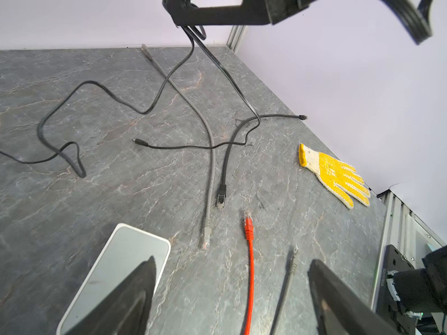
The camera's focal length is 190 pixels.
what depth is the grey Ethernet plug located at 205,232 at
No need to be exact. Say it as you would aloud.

eleven inches

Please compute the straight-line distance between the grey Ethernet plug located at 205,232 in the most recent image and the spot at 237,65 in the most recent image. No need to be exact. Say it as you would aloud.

twenty-one inches

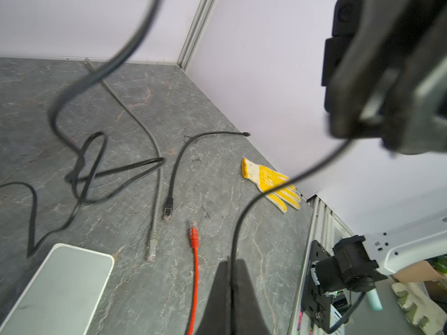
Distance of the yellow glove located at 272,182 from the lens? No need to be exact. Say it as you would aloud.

twenty-three inches

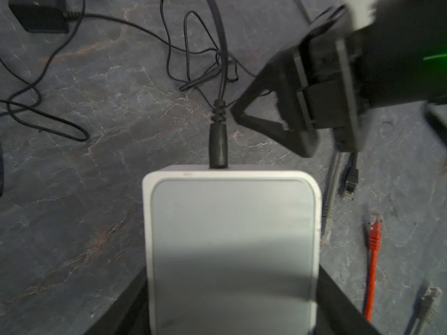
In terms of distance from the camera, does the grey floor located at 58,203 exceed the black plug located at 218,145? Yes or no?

yes

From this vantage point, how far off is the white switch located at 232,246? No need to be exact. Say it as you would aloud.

three inches

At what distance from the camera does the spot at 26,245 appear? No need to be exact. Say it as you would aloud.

six inches

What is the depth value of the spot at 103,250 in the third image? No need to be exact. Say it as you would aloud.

six inches

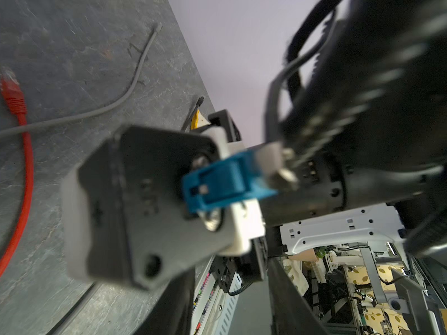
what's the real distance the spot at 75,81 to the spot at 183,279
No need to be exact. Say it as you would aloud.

twelve inches

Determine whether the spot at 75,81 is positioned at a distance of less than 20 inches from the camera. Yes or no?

yes

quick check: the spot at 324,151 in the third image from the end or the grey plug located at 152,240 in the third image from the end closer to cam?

the grey plug located at 152,240 in the third image from the end

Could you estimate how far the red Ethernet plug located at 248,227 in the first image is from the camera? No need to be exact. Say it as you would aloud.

twelve inches

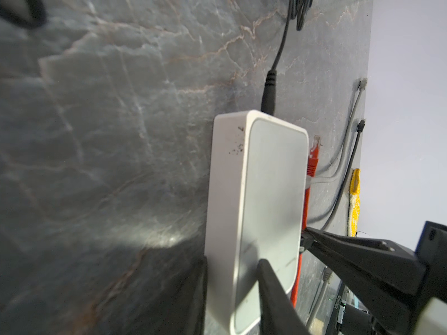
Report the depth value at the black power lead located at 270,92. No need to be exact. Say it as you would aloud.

four inches

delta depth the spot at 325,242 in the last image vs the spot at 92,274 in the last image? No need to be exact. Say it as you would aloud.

four inches

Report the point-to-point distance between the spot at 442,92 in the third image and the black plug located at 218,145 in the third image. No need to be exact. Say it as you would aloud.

four inches

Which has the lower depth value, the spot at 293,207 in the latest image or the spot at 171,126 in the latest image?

the spot at 171,126 in the latest image

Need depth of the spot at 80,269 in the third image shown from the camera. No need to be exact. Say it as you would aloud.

six inches

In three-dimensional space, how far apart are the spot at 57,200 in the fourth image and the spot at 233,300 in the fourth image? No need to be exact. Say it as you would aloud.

fifteen inches

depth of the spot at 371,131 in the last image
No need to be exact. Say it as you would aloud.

twenty-three inches

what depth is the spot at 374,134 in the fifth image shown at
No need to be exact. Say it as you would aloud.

twenty-three inches

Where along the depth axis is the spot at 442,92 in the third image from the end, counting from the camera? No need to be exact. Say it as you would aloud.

three inches

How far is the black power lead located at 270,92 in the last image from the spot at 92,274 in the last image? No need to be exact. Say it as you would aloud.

four inches

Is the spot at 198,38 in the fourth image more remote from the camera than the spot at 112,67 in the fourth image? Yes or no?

yes

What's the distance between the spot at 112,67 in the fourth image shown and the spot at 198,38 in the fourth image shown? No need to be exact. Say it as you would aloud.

fifteen inches

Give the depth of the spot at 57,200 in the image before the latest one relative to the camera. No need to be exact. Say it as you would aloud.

eight inches

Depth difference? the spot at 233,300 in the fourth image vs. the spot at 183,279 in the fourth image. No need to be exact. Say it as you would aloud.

fourteen inches

